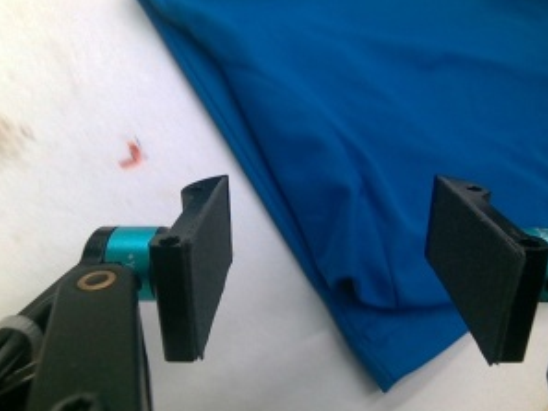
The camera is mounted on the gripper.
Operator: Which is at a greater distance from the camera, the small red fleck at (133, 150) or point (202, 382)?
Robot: small red fleck at (133, 150)
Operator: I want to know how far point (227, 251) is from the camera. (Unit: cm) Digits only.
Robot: 10
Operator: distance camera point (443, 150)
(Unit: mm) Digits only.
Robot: 187
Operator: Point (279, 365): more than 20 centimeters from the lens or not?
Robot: no
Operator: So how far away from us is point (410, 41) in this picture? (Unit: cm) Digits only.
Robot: 23
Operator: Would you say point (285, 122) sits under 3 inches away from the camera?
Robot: no
